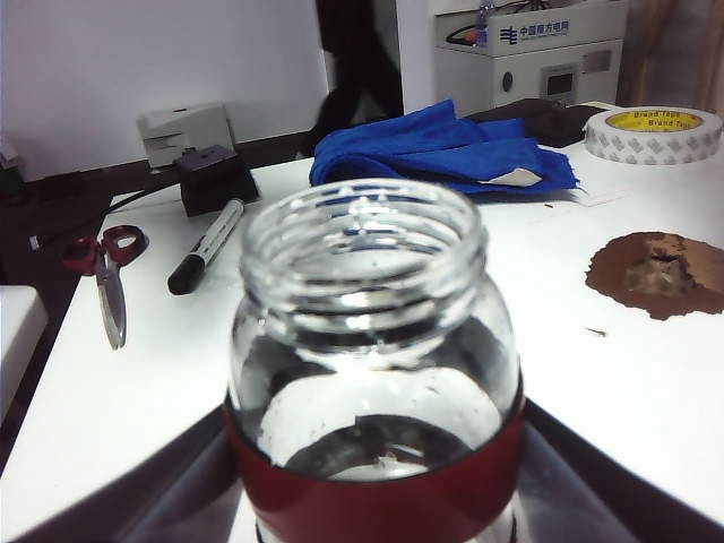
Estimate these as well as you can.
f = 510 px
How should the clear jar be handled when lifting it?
Gently, keeping it upright
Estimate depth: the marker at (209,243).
about 38.1 cm
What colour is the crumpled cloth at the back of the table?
Bright blue
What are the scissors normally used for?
They are used for cutting things such as paper or tape.
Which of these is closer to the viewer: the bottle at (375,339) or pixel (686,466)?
the bottle at (375,339)
